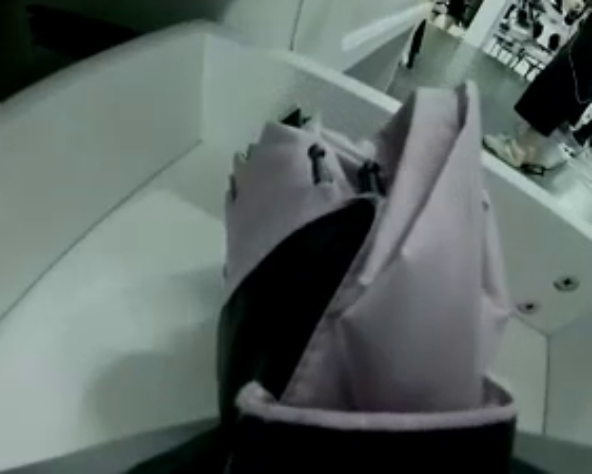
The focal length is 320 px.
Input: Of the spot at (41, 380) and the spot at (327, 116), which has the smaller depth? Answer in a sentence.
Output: It looks like the spot at (41, 380) is nearer.
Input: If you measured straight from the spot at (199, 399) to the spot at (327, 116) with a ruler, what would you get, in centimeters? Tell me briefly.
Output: approx 15.0cm
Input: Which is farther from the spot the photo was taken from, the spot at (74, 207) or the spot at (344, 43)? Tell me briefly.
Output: The spot at (344, 43), by depth.
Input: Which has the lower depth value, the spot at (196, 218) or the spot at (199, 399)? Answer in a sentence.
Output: That's the spot at (199, 399).
